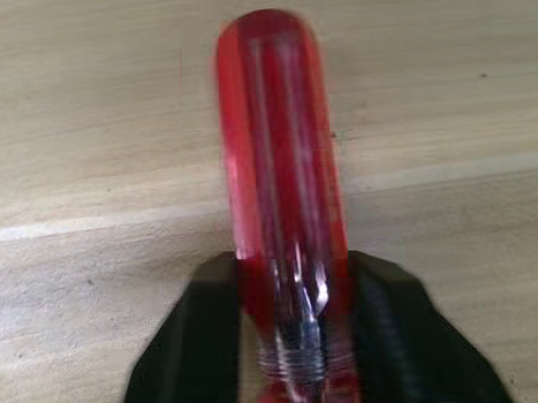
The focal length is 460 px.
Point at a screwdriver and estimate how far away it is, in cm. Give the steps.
Position in the image: (295, 286)
Endpoints: (237, 261), (346, 246)
Apparent span = sqrt((346 - 237)**2 + (261 - 246)**2) = 110 px
True span ~ 2.3 cm
Depth = focal length * true span / apparent span = 460 * 2.3 / 110 = 9.6 cm
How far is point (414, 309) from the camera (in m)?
0.073
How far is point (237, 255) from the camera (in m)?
0.097
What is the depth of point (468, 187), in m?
0.112
